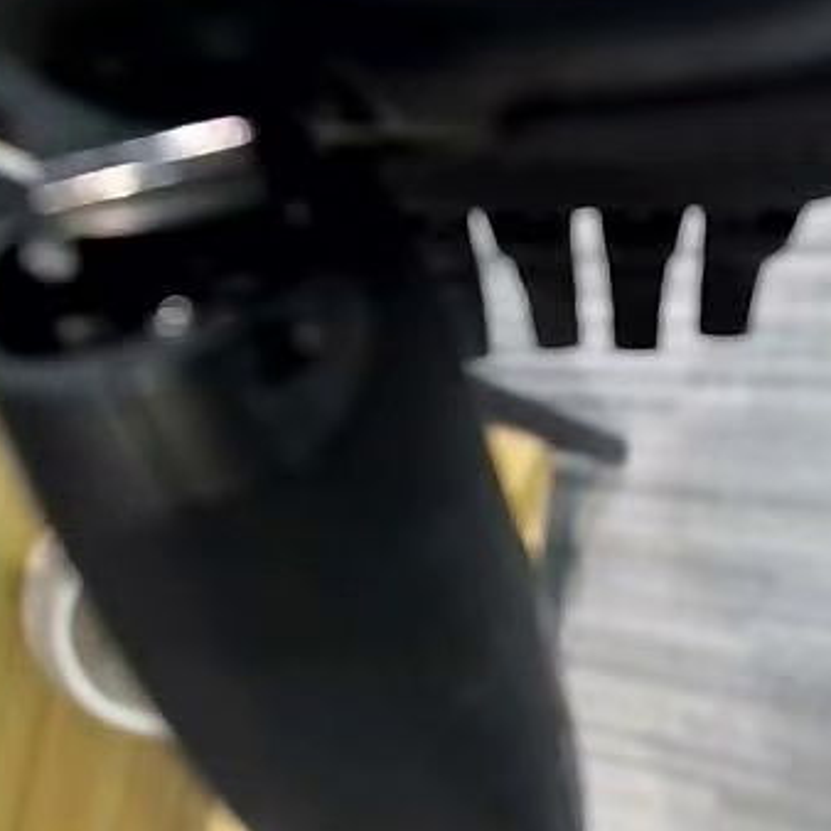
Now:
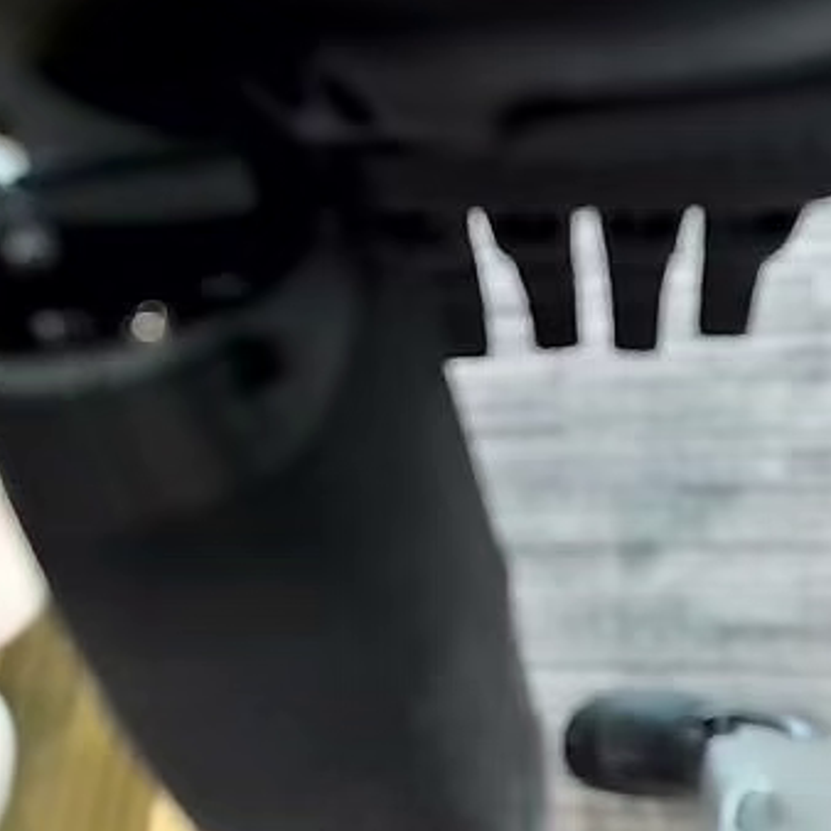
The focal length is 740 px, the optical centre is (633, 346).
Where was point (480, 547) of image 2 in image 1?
on the gripper
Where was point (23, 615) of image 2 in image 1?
hidden
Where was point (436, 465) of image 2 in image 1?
on the gripper
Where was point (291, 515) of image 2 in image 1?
on the gripper
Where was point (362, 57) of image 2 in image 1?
on the gripper
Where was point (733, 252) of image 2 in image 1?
on the gripper
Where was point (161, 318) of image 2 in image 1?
on the gripper
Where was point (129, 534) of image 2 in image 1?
on the gripper
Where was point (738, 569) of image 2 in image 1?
out of view
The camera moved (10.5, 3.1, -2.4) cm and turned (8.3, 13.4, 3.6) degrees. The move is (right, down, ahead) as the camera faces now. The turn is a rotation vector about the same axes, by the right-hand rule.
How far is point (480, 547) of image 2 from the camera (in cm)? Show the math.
In image 1: it moves with the camera, so can't triangulate
Estimated depth: about 8.1 cm
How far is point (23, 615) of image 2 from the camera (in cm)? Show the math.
In image 1: hidden, so can't triangulate
Estimated depth: about 30.2 cm
